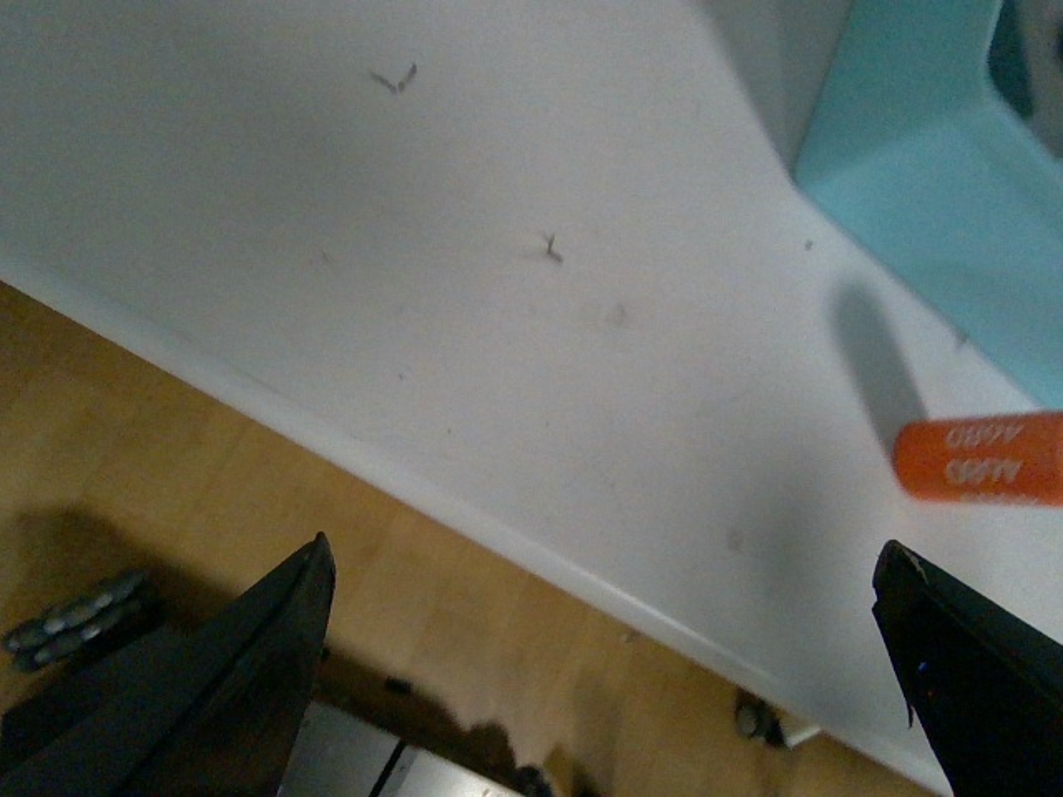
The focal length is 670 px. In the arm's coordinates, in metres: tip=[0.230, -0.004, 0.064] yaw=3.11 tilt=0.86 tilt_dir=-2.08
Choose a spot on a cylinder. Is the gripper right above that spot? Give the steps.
Cylinder: at (984, 460)
Where the gripper would land: (202, 543)
Offset right in the image: about 0.283 m
Offset up in the image: about 0.047 m
Image right, in the arm's axes = (cos(yaw), sin(yaw)) = (cos(3.11), sin(3.11)) = (-1.000, 0.032)
Image up, in the arm's axes = (-sin(yaw), cos(yaw)) = (-0.032, -1.000)
Move = offset right * image right + offset up * image up = 0.283 * (-1.000, 0.032) + 0.047 * (-0.032, -1.000) = (-0.285, -0.038) m
Target = tip + move = (0.230, -0.004) + (-0.285, -0.038) = (-0.055, -0.042) m
Length of the move = sqrt((-0.285)^2 + (-0.038)^2) = 0.288 m
Lined up (within 0.02 m)? 0.288 >= 0.02, so no
